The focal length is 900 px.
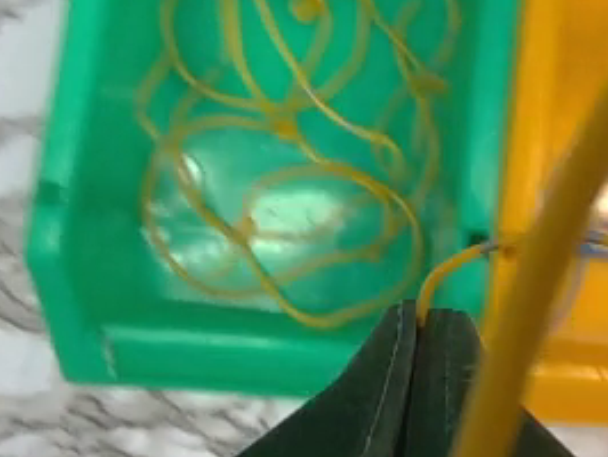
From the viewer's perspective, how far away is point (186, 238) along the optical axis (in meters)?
0.322

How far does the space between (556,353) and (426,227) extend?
64 millimetres

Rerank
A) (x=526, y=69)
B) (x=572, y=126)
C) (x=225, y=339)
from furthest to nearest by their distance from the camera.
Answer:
(x=572, y=126), (x=225, y=339), (x=526, y=69)

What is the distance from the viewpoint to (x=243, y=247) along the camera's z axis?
1.046ft

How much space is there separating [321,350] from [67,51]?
0.362 ft

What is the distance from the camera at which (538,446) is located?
0.085 m

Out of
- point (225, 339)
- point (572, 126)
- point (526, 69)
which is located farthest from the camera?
point (572, 126)

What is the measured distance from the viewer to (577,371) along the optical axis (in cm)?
27.1

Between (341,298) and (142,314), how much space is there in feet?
0.219

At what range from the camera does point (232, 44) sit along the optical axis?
0.320 m

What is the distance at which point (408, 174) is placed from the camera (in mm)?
317

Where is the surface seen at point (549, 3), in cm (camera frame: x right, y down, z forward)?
(6.8, -6.3, 24.1)

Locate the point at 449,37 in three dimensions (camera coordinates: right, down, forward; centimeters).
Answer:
(5.2, -6.8, 31.6)

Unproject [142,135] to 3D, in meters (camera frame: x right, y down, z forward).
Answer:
(-0.050, -0.030, 0.299)

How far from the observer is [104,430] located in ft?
1.060

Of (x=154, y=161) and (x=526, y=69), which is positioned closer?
(x=526, y=69)

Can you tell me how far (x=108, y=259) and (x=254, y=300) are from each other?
0.056 meters

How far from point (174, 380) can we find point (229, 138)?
0.087 meters

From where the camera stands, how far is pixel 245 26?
0.319m

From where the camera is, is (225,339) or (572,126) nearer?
(225,339)

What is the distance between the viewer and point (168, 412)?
323 mm

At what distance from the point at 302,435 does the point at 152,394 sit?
24.0 centimetres
